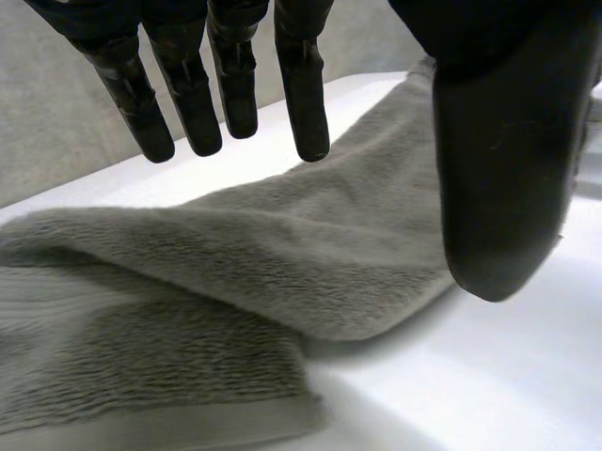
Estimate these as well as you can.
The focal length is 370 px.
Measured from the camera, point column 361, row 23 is 98.3 cm away.
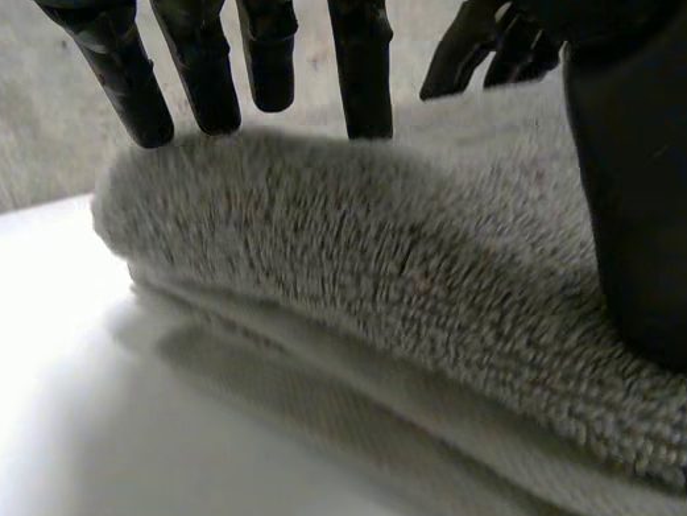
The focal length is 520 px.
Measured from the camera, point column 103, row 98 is 58.3 cm away.
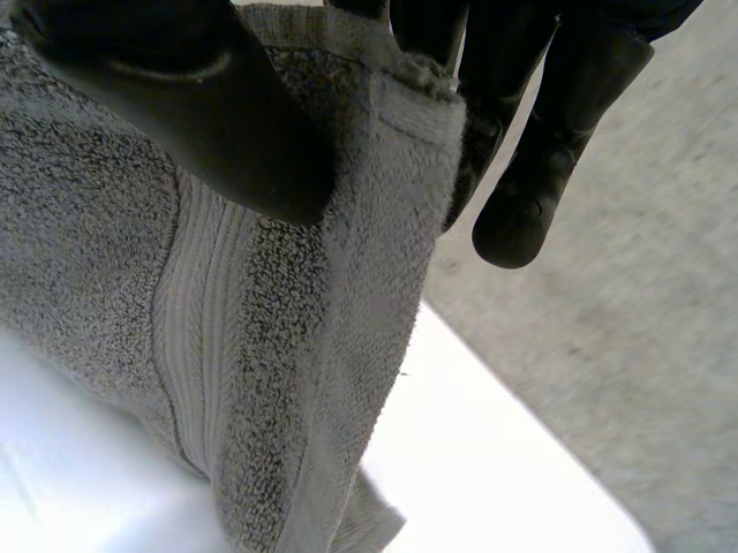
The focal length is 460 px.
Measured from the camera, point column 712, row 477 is 53.9 cm away.
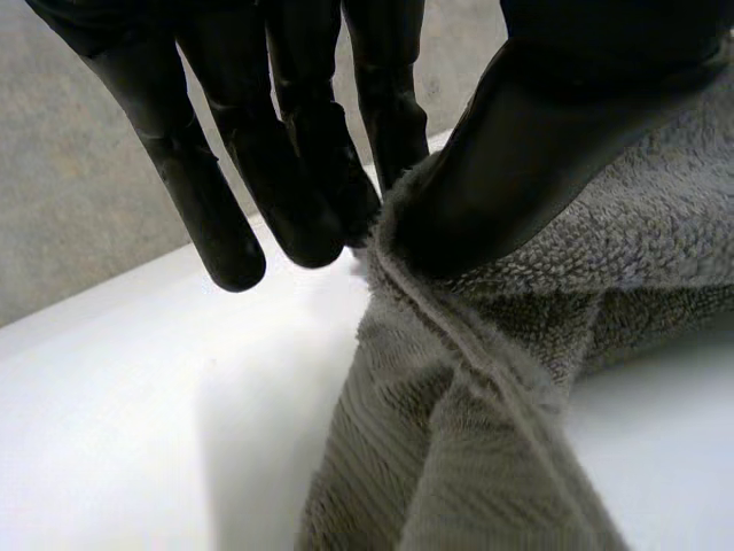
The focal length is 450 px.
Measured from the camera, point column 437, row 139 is 71.8 cm away.
